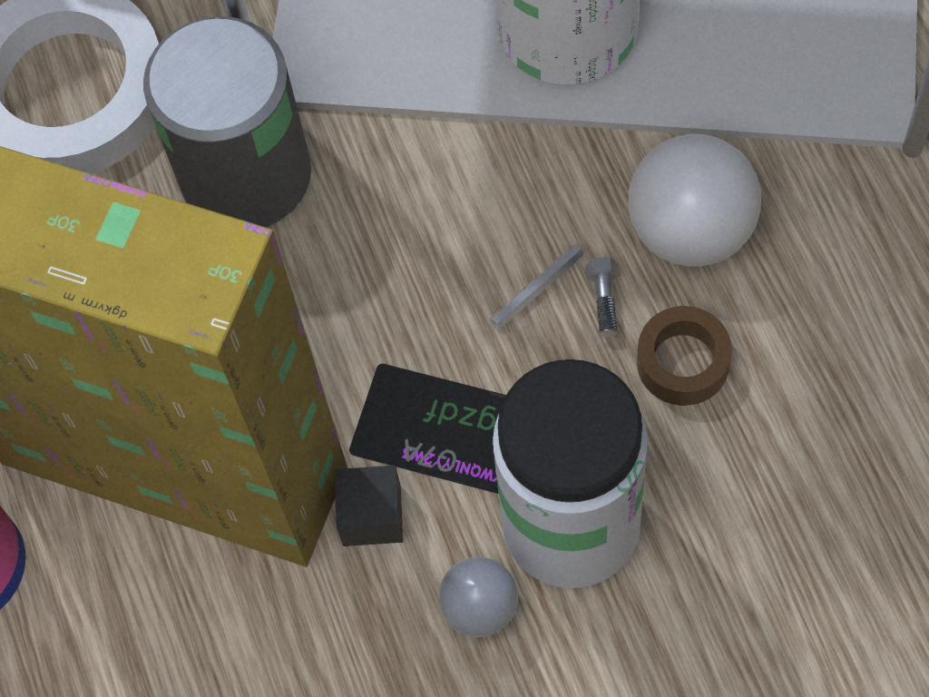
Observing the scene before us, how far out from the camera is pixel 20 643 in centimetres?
102.1

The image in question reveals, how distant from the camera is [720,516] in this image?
102.8 cm

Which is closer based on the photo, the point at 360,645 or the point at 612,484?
the point at 612,484

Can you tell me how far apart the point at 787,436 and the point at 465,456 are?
0.168m

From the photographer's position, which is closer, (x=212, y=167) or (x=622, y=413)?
(x=622, y=413)

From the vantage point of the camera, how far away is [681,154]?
1.035 m

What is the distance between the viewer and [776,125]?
110.9cm

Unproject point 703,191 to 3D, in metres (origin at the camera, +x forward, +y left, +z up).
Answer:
(1.026, -0.123, 0.080)

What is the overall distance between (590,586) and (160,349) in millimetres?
315

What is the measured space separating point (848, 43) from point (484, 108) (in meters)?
0.209

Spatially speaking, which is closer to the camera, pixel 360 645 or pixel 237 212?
pixel 360 645

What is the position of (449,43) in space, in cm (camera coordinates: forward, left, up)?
(114.1, 0.9, 17.4)

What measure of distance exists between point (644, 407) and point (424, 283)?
0.139 meters

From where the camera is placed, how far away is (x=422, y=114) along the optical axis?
44.47 inches

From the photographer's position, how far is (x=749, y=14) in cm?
113.8

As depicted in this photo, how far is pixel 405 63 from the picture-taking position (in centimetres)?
113.8

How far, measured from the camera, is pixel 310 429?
95.0 cm
